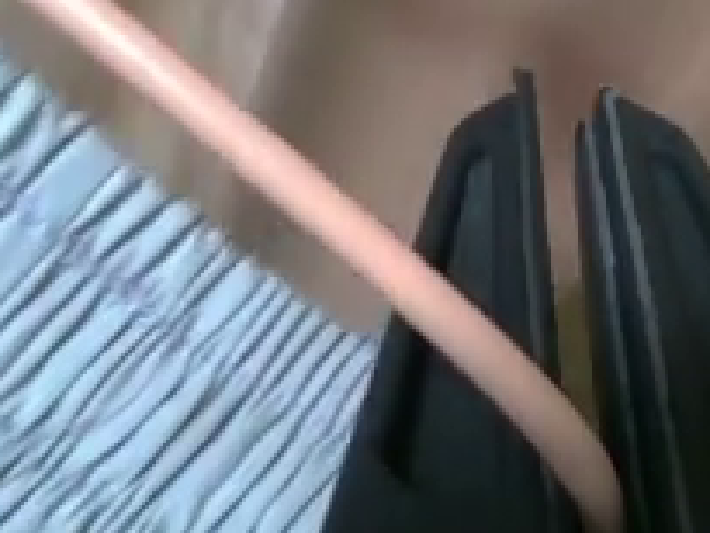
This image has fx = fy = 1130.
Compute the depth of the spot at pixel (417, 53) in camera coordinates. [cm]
78.0 cm
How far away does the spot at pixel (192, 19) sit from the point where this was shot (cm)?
84.2 cm
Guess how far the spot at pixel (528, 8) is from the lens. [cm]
73.2 cm
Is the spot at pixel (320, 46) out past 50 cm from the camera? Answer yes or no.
yes
